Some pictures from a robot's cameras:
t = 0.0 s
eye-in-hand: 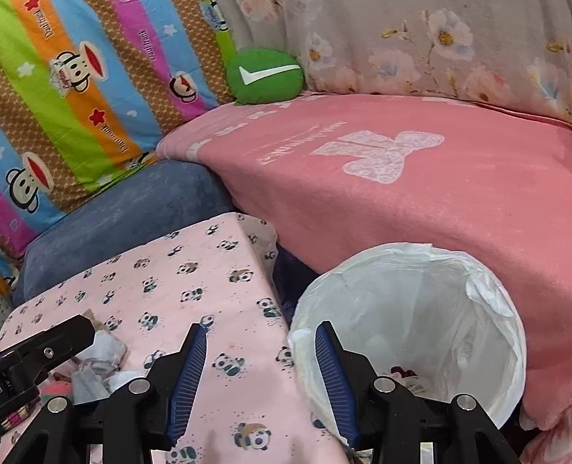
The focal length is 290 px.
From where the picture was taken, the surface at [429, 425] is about 6 centimeters away.
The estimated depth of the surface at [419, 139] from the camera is 57 centimeters.
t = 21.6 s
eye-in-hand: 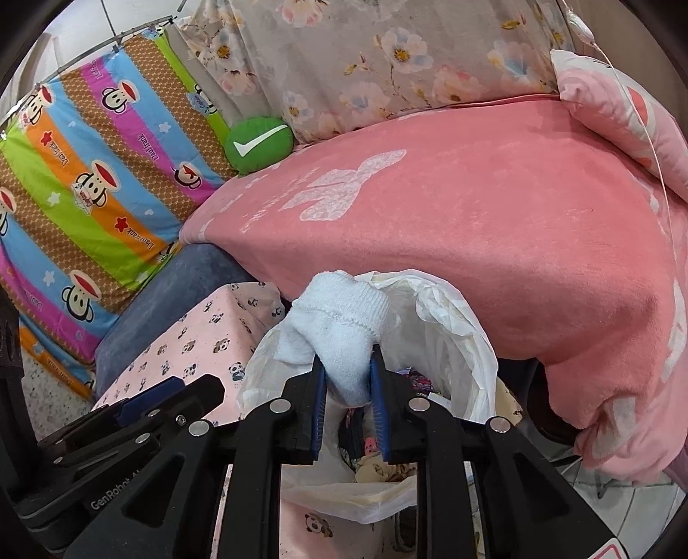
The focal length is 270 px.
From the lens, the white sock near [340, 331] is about 11 centimeters away.
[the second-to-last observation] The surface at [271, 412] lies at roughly 23 centimeters from the camera.
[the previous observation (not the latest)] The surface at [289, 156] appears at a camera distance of 61 centimeters.
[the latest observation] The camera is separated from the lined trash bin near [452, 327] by 22 centimeters.
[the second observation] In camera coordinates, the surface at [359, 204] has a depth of 42 centimeters.
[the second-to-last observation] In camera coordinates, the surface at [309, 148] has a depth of 63 centimeters.
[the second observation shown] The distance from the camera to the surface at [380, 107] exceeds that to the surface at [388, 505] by 68 centimeters.
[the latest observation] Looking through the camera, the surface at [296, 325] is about 12 centimeters away.
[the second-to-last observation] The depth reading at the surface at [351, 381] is 8 centimeters.
